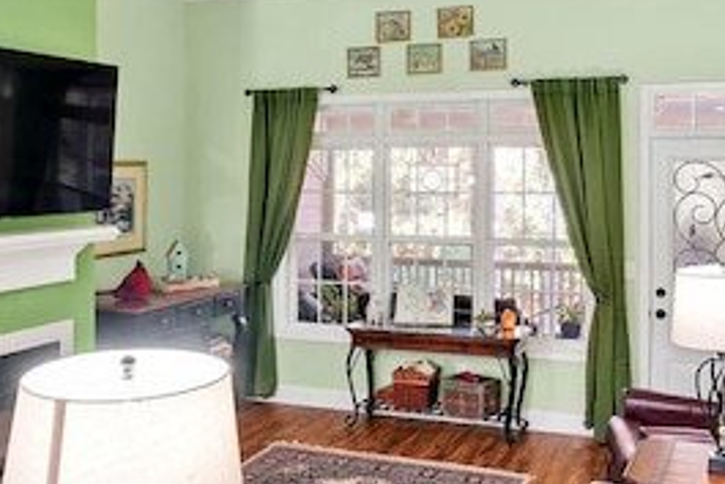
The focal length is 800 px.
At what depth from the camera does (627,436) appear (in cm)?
370

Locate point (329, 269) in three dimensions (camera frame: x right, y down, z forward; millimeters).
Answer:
(-219, 196, 6077)

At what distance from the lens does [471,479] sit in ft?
15.0

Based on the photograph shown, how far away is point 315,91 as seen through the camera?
19.2 ft

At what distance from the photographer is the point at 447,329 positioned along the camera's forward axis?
550cm

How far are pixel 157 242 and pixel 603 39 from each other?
11.6 feet

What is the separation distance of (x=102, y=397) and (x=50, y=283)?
2.76 meters

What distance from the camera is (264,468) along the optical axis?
4.80 meters

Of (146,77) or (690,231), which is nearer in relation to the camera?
(690,231)

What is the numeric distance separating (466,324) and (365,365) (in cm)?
87

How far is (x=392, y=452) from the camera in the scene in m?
5.07

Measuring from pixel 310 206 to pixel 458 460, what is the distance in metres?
2.23

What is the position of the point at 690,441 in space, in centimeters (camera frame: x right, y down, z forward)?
(152, 92, 361)

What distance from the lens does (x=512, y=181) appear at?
17.8 feet

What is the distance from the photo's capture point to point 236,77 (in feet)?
20.2

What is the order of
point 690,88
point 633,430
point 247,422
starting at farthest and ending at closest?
point 247,422 → point 690,88 → point 633,430

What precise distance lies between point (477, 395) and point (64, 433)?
4.27 meters

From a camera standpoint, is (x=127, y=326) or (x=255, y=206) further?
(x=255, y=206)

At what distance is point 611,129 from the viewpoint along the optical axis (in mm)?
4987

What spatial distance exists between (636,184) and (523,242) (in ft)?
2.81

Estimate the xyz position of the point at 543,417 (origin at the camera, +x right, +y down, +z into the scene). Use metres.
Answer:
(1.25, 1.18, 5.41)

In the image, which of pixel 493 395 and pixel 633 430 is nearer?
pixel 633 430

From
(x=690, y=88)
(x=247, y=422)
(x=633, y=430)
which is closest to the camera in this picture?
(x=633, y=430)
